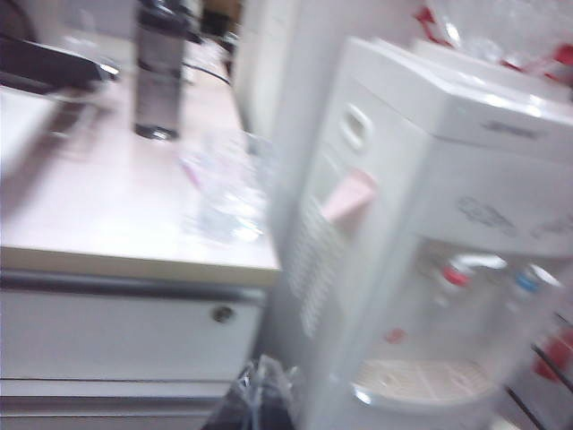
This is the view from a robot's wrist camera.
(1) ok so the point at (402, 107) and the point at (354, 73), which one is further away from the camera in this shot
Solution: The point at (354, 73) is further.
(2) So how far away from us is the point at (19, 308) in this picture?
Solution: It's roughly 15.4 inches from the lens.
(3) In this image, which is closer: the point at (158, 309) or the point at (498, 102)?
Solution: the point at (498, 102)
